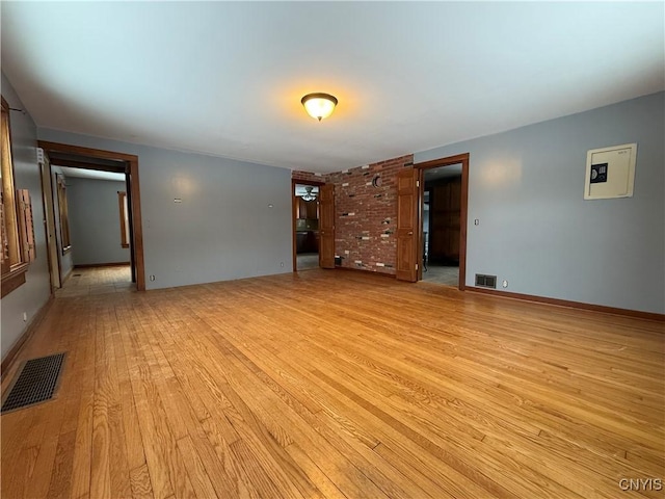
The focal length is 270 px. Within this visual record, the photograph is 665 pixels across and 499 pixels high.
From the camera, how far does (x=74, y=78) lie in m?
2.54

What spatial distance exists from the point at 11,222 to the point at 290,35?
2.86 meters

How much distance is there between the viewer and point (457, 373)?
198cm

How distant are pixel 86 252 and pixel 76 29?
7966mm

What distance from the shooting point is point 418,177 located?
5191 millimetres

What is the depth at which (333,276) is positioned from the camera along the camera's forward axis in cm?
611

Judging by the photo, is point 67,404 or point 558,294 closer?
point 67,404

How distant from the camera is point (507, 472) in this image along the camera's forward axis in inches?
46.3

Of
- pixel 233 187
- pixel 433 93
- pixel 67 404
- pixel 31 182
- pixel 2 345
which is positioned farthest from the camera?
pixel 233 187

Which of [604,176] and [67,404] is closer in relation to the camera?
[67,404]

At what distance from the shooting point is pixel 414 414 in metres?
1.55

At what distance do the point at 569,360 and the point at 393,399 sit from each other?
1.59 m

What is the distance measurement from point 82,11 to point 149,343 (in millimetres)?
2509

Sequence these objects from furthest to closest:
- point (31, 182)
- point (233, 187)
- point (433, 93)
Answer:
point (233, 187) → point (31, 182) → point (433, 93)

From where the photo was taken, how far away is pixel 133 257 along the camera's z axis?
5.44m

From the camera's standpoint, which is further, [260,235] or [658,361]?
[260,235]

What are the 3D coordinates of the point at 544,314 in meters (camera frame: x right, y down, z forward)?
(2.58, 0.79, 3.33)

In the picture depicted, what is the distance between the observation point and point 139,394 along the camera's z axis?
1754 millimetres

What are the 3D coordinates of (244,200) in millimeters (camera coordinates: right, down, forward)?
(-1864, -1048, 5828)

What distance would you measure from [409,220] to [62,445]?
5.07 metres

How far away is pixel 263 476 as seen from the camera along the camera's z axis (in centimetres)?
116

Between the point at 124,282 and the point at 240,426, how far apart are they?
18.3 ft

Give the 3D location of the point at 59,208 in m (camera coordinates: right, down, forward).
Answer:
(-6.09, -0.92, 6.13)
